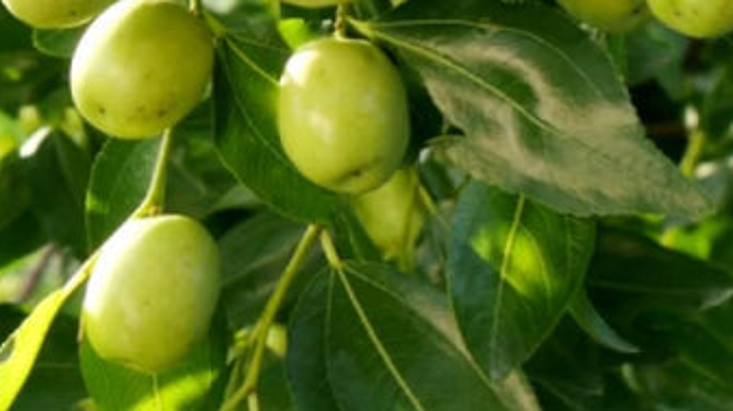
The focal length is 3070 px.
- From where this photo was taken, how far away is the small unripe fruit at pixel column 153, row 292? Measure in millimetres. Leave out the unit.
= 575
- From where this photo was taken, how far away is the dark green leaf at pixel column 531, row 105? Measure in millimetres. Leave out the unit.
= 561
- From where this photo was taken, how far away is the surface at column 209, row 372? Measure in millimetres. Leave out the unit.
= 638
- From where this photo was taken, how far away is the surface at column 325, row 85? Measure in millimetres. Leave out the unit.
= 561
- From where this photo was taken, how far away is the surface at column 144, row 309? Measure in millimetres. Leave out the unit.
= 574
